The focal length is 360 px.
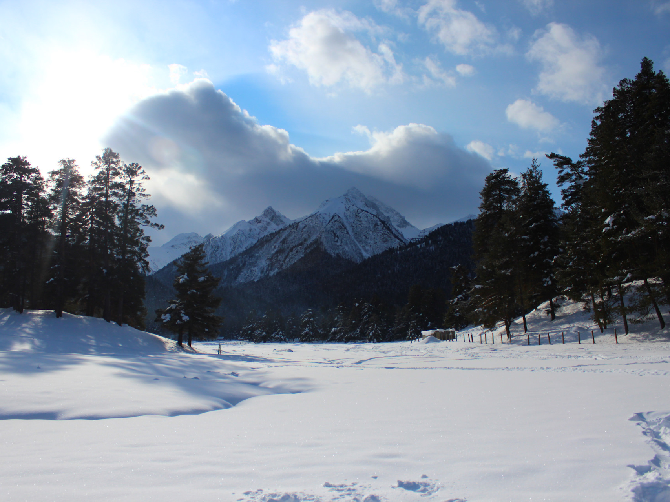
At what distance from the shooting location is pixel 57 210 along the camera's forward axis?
29716 millimetres

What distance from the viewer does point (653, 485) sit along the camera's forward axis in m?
3.09

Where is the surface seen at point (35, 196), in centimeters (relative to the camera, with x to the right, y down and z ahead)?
(-2528, -458, 2984)

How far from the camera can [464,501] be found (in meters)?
2.89

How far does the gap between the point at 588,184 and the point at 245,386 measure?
101 feet

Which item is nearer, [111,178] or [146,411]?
[146,411]

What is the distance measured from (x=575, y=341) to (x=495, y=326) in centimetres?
1032

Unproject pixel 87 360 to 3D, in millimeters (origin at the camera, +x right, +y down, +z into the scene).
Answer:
(-8619, 3805, 12329)

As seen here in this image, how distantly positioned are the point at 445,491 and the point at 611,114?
106 ft

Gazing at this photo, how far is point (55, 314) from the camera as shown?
89.5ft

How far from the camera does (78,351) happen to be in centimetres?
2098

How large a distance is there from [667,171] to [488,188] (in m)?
19.2

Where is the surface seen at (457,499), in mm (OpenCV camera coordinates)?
(988, 2010, 2942)

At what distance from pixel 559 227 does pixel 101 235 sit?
1548 inches

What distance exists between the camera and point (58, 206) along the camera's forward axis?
2926 centimetres

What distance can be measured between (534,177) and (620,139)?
411 inches

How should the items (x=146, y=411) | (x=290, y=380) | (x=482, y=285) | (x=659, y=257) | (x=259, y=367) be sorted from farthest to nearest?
(x=482, y=285) > (x=659, y=257) > (x=259, y=367) > (x=290, y=380) > (x=146, y=411)

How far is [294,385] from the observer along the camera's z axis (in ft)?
34.5

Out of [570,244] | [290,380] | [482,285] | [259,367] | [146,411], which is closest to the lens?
[146,411]

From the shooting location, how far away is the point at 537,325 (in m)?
31.7

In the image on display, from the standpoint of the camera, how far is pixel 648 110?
24.4 meters

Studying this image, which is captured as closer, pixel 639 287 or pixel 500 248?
pixel 639 287

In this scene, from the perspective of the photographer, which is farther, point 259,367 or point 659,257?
point 659,257
